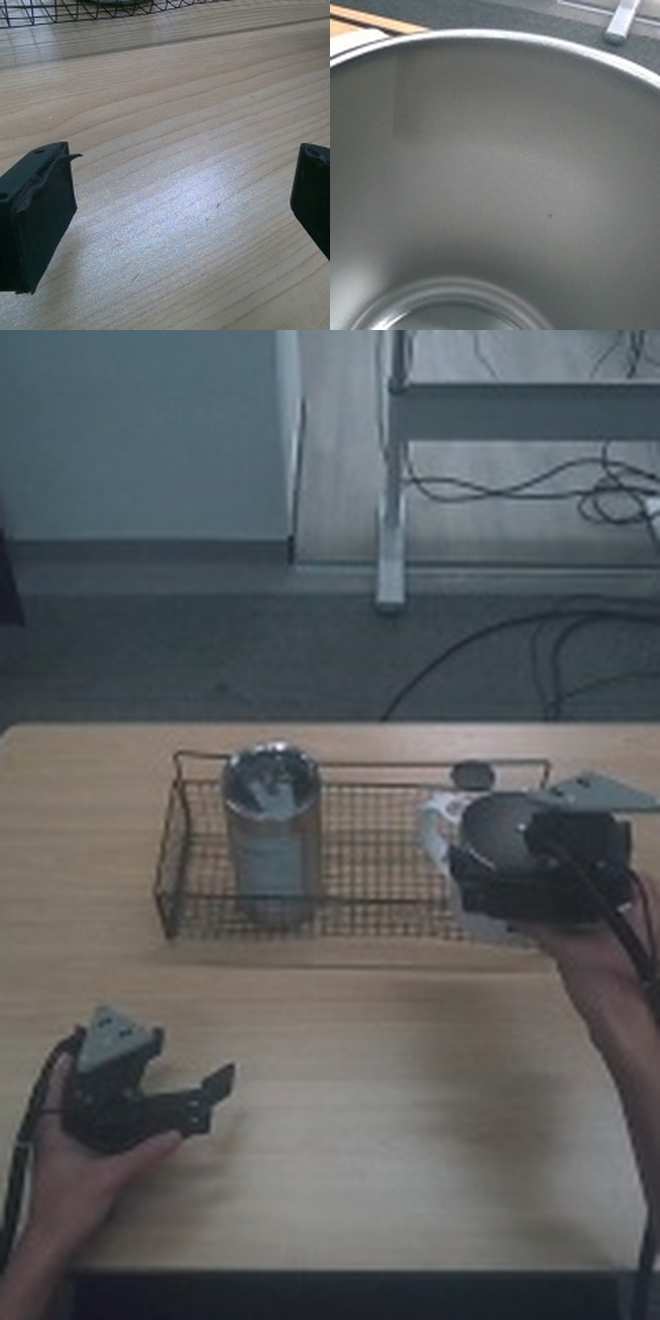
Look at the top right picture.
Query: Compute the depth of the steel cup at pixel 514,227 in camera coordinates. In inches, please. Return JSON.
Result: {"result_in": 4.4}
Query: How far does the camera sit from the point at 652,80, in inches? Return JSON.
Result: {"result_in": 3.4}
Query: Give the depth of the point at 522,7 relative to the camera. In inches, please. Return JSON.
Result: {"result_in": 70.8}
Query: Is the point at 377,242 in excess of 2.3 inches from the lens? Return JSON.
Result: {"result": true}
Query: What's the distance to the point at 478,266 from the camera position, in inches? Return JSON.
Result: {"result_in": 4.8}
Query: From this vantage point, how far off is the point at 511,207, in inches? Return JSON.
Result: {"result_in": 4.3}
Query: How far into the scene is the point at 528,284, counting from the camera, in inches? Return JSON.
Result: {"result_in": 4.7}
